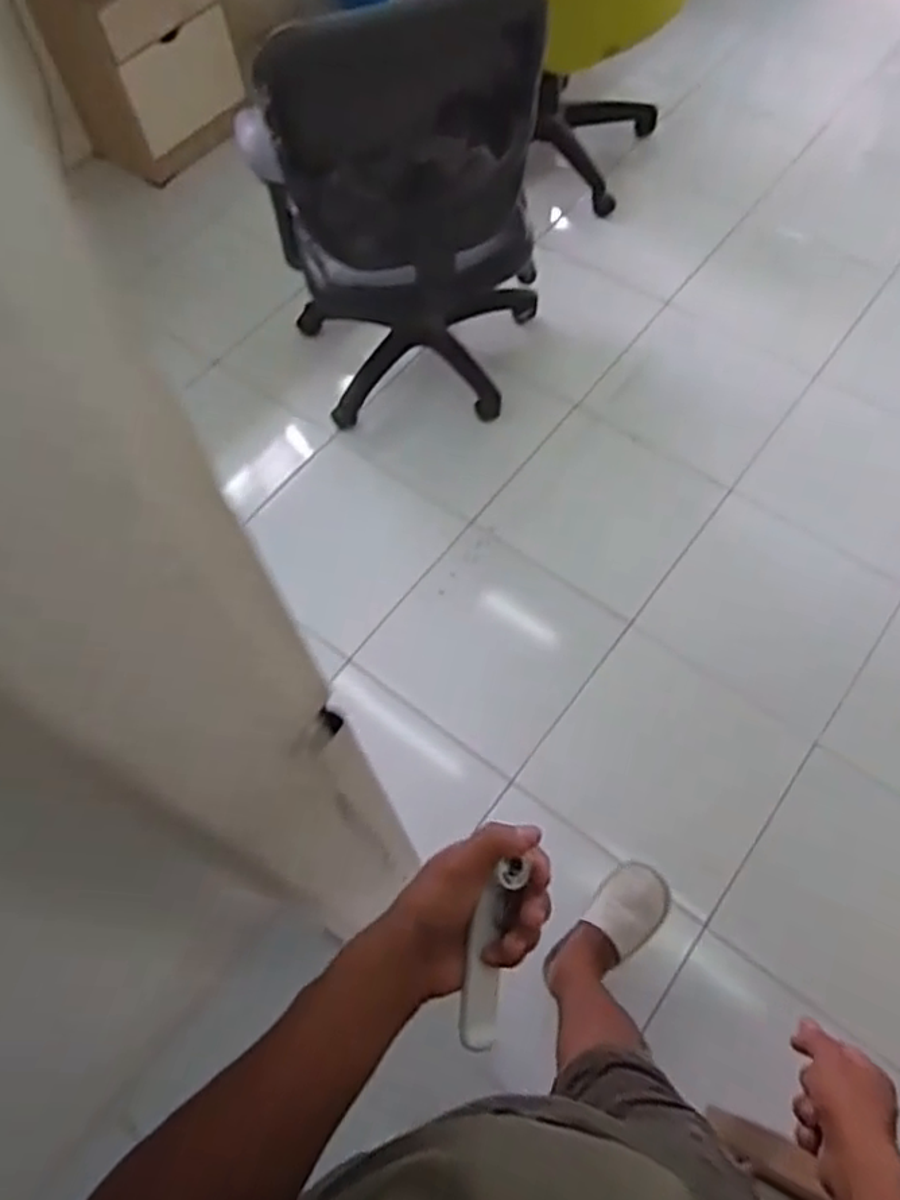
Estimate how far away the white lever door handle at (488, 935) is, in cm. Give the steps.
Endpoints: (509, 859), (468, 1050)
Physical span ≈ 12.1 cm
Apparent span = √((509 - 468)² + (1050 - 859)²) = 195 px
Focal length ≈ 800 px
Distance from the camera = focal length · physical span / apparent span = 800 · 12.1 / 195 = 49.6 cm
